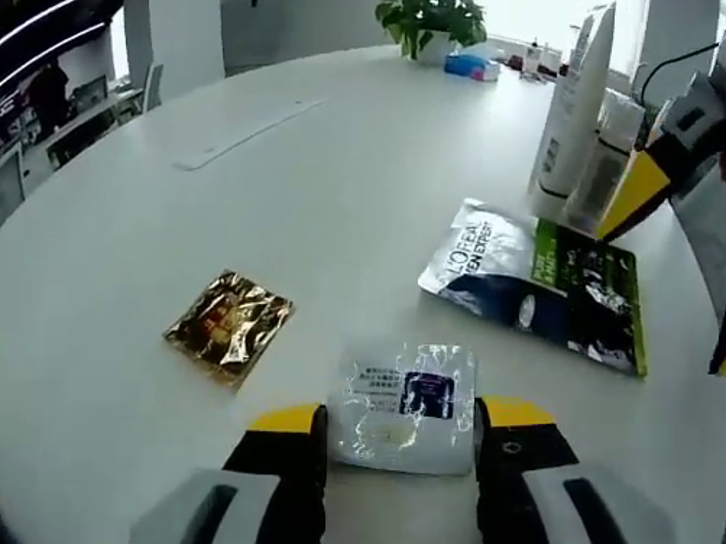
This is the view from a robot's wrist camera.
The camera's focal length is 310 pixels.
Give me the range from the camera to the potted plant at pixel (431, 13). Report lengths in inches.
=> ~26.0 inches
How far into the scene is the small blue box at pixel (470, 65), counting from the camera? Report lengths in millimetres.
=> ~662 millimetres
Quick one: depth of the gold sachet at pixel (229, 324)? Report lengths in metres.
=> ~0.162 metres
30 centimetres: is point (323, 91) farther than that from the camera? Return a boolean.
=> True
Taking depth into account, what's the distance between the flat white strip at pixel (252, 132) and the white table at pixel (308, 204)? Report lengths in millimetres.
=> ~215 millimetres
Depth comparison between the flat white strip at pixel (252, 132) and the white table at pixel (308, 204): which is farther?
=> The flat white strip
